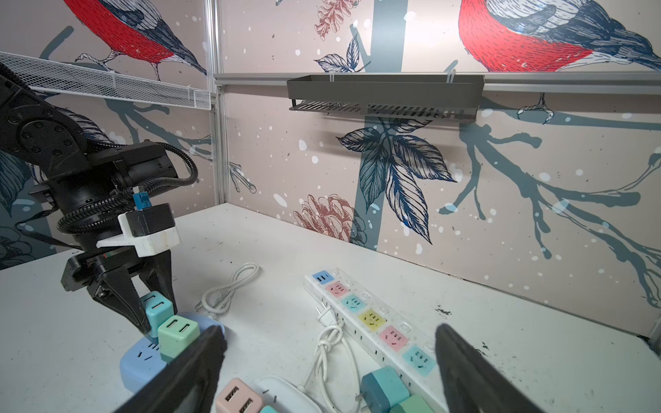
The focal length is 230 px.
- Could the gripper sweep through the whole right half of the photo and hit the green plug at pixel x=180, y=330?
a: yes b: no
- b
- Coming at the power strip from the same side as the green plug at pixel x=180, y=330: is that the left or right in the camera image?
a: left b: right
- a
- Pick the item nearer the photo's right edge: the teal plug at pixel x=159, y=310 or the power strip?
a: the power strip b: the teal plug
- a
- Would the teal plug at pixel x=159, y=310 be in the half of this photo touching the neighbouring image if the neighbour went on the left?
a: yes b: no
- a
